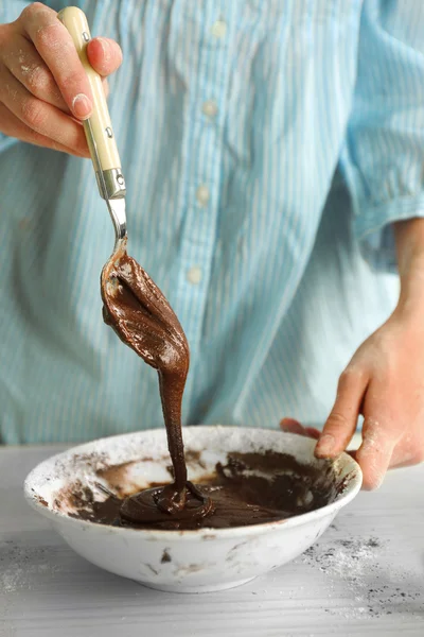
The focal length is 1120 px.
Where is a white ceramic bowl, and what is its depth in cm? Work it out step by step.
Location: (183, 547)
Edges: (28, 499), (333, 515)
Apparent size = sqrt((333 - 28)^2 + (515 - 499)^2) = 305 px
Actual size: about 20.1 cm
Distance = focal length * actual size / apparent size = 1120 * 20.1 / 305 = 73.8 cm
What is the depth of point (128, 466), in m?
0.907
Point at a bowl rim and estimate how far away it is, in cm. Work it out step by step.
Location: (205, 530)
Edges: (27, 498), (357, 492)
Apparent size = sqrt((357 - 27)^2 + (498 - 492)^2) = 330 px
Actual size: about 21.4 cm
Distance = focal length * actual size / apparent size = 1120 * 21.4 / 330 = 72.6 cm
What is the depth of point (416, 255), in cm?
99.8
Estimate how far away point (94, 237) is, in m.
1.045
